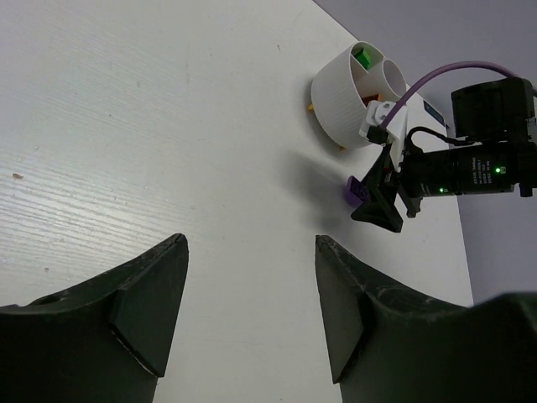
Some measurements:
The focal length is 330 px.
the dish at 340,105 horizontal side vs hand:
right
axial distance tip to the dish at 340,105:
32.8 cm
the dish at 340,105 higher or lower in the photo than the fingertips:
higher
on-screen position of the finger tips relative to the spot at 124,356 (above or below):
above
